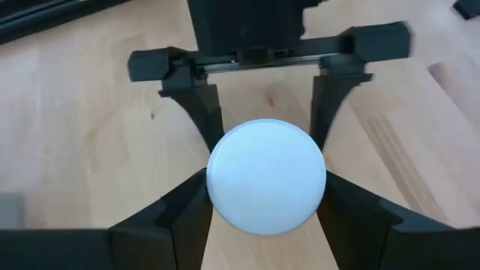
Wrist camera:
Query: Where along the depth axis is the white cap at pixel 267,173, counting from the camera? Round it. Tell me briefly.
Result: Looking through the camera, the white cap at pixel 267,173 is about 4 inches away.
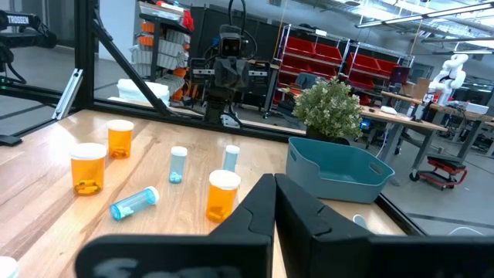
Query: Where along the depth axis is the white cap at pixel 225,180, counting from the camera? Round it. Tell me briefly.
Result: Looking through the camera, the white cap at pixel 225,180 is about 14 inches away.
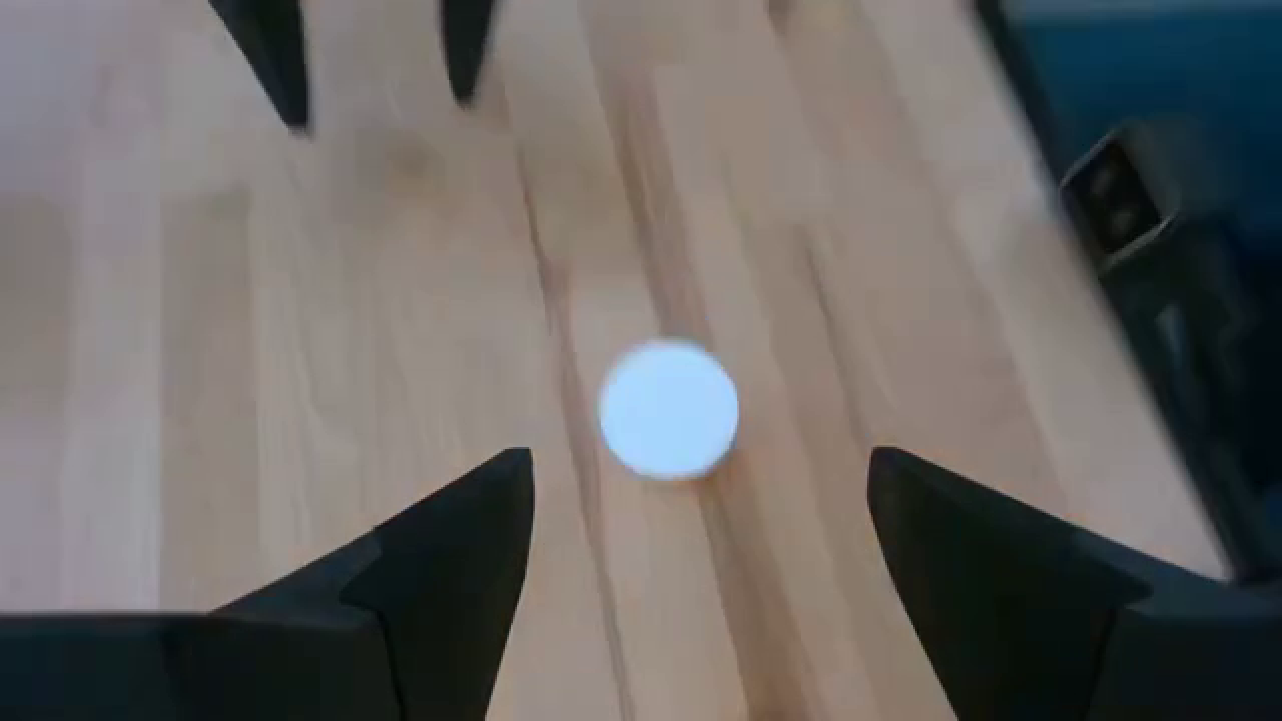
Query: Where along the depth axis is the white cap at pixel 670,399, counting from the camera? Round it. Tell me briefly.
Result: Looking through the camera, the white cap at pixel 670,399 is about 8 inches away.
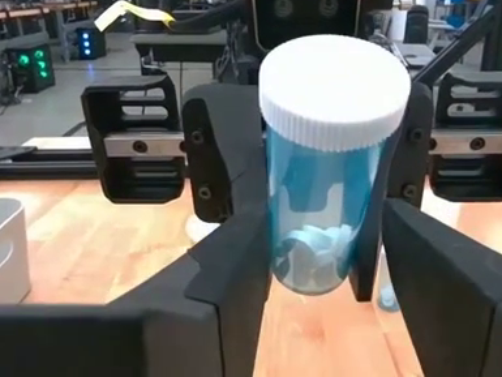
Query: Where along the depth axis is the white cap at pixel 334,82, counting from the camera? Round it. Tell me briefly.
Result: Looking through the camera, the white cap at pixel 334,82 is about 3 inches away.
